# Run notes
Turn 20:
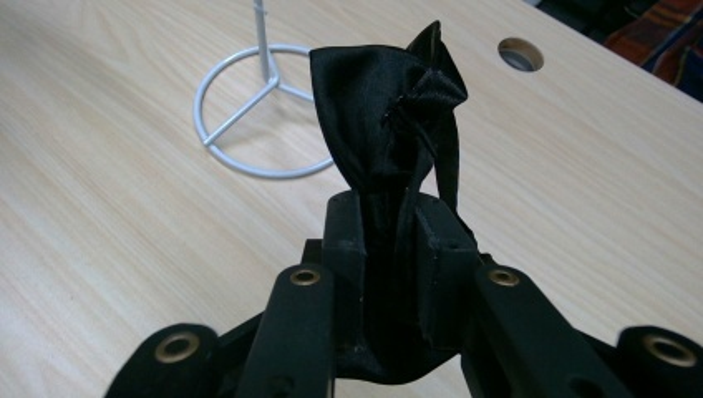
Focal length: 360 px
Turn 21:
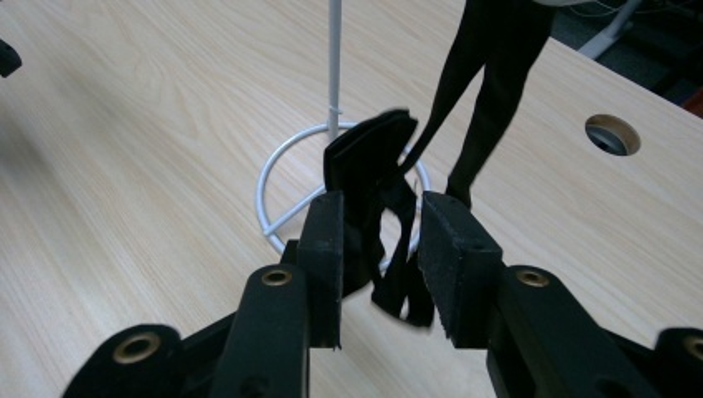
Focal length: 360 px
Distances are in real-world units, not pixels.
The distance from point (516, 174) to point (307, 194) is 0.174 m.
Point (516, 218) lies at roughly 0.280 m from the camera.
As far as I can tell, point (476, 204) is 0.285 m from the camera.
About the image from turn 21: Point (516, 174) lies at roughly 0.300 m from the camera.
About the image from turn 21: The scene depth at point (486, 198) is 0.288 m.
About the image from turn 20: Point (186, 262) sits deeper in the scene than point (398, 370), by 0.150 m.
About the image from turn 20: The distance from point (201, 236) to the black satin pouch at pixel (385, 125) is 0.198 m.
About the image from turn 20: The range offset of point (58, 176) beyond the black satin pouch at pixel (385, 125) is 0.164 m.
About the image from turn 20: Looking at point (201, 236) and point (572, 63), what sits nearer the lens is point (201, 236).
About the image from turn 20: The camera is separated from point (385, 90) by 0.087 m.
